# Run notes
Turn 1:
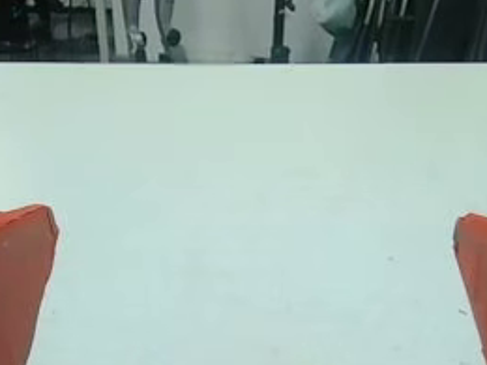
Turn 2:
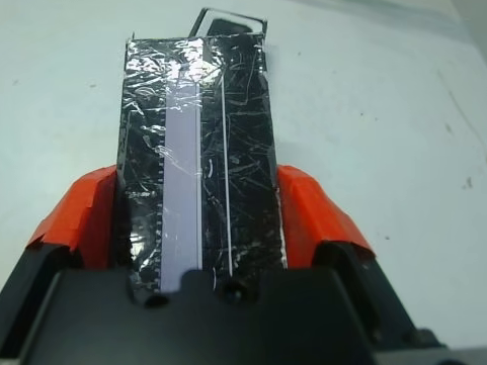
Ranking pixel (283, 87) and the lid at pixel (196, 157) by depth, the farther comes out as pixel (283, 87).
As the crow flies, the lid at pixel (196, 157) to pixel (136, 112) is 3.1 centimeters.
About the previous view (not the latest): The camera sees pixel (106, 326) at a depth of 19.7 centimeters.
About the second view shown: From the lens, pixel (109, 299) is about 5.0 centimeters away.
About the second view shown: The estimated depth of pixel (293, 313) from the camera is 5.3 centimeters.
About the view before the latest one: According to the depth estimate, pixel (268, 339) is 18.9 centimeters from the camera.
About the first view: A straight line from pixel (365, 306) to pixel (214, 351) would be 6.3 centimeters long.
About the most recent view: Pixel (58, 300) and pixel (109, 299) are 0.9 centimeters apart.
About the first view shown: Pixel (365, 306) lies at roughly 21.0 centimeters from the camera.
